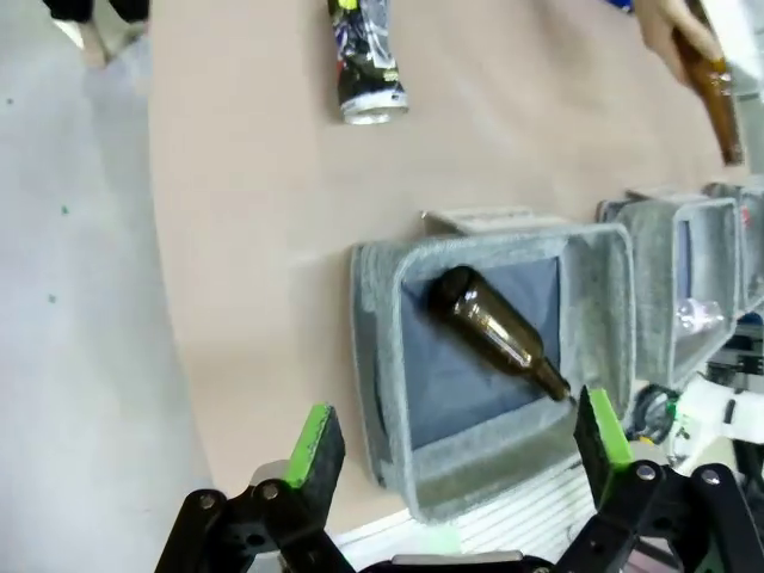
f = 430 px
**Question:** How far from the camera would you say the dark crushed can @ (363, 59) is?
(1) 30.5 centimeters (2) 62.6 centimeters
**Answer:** 1

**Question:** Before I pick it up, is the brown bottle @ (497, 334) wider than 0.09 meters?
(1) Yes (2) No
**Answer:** 2

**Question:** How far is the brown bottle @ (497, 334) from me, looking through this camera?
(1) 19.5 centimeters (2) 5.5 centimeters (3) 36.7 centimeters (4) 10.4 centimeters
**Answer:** 3

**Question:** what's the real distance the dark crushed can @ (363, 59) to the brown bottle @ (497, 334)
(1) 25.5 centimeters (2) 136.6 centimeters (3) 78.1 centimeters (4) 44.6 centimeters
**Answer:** 1

